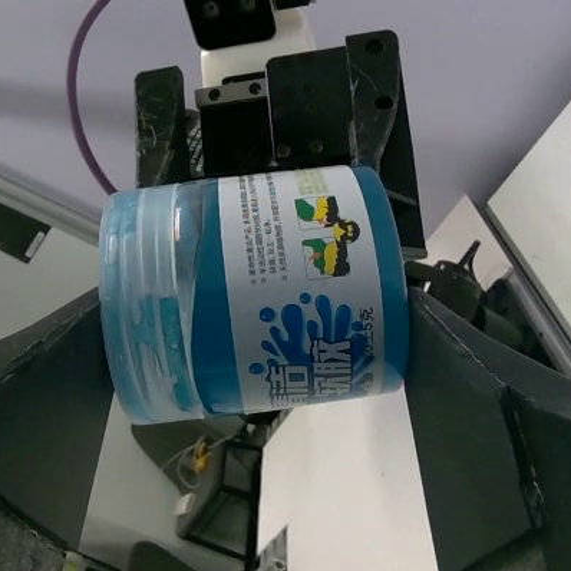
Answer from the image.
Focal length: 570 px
> I need the width of the blue-lidded tub. Answer in m. Round it.
0.07
> From where this photo was taken, how far away is the blue-lidded tub? Answer in m. Round it.
0.13
